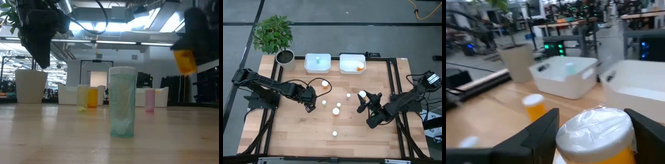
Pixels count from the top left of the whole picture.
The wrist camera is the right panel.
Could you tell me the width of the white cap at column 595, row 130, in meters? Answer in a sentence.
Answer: The white cap at column 595, row 130 measures 0.042 meters across.
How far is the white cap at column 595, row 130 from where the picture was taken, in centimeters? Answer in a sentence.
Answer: The white cap at column 595, row 130 has a depth from the camera of 8.5 centimeters.
